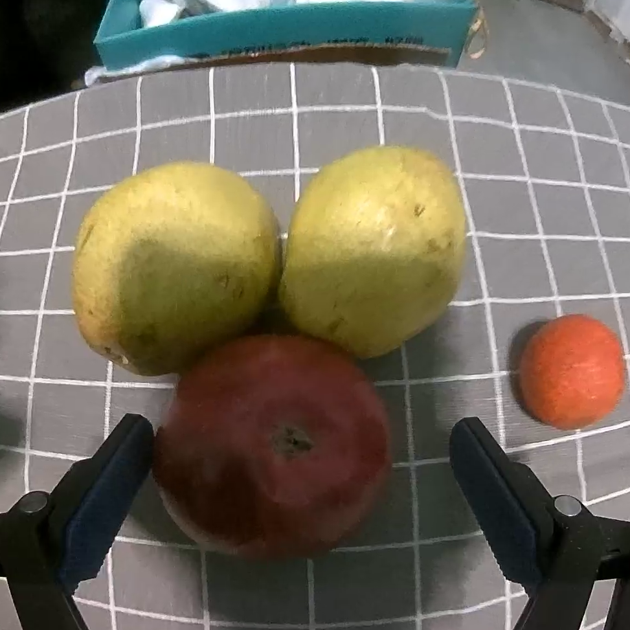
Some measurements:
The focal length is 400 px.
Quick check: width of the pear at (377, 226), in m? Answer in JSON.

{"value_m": 0.057}

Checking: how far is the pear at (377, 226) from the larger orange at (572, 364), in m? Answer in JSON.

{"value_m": 0.086}

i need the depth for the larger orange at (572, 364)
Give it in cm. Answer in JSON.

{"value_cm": 11.7}

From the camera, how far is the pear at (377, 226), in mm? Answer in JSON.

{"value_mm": 108}

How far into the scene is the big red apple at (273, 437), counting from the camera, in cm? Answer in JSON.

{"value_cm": 9.0}

